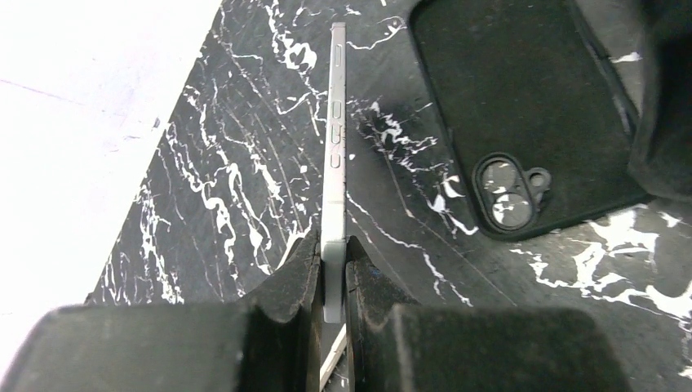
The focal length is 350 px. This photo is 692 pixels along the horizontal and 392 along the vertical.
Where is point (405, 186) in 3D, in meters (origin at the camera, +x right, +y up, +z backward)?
(0.040, 0.008, -0.215)

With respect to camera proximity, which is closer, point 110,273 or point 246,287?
point 246,287

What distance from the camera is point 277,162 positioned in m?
0.30

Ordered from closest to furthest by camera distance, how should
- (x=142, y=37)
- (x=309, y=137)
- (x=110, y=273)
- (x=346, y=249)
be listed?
(x=346, y=249) → (x=309, y=137) → (x=142, y=37) → (x=110, y=273)

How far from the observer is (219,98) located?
0.38m

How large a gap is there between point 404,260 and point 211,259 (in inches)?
8.69

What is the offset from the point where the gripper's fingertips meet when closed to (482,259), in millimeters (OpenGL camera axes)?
(76, -13, -31)

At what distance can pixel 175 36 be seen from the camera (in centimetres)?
42.1

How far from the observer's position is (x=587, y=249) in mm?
151

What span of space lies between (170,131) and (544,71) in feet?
1.40

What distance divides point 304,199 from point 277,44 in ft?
0.49

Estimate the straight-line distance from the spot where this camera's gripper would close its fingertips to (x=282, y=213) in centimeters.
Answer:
14.5

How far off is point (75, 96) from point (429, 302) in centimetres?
45.7

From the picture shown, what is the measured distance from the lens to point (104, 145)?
0.47m

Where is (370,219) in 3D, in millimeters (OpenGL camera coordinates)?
(20, -13, -230)

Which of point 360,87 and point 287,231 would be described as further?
point 287,231

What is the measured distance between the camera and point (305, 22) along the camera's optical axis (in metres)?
0.29

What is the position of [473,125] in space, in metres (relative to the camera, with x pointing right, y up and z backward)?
(0.071, 0.039, -0.186)

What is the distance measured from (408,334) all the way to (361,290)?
2.15 inches

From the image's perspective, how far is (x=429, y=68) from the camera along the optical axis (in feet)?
0.69

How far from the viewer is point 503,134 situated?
176 mm

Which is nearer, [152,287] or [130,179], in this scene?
[152,287]

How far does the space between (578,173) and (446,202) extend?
0.208 ft

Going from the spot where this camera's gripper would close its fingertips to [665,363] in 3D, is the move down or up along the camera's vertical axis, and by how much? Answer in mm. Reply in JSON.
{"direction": "down", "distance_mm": 44}

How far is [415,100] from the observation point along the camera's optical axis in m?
0.22

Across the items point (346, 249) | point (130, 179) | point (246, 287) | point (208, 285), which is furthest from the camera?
point (130, 179)

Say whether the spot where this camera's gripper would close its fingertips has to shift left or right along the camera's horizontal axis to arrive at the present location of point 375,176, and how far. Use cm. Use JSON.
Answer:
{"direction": "right", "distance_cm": 2.6}
